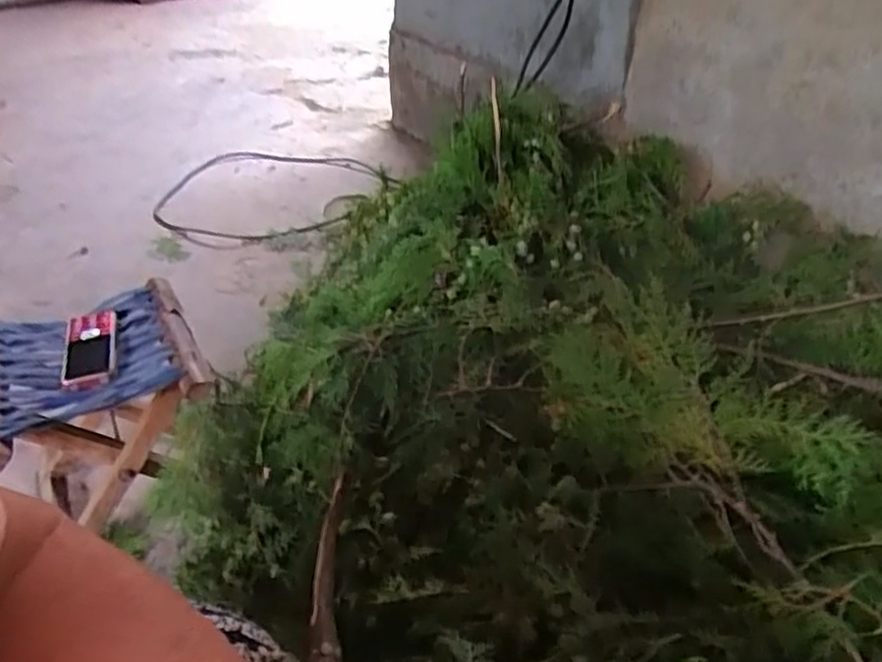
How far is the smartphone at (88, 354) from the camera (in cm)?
80.9
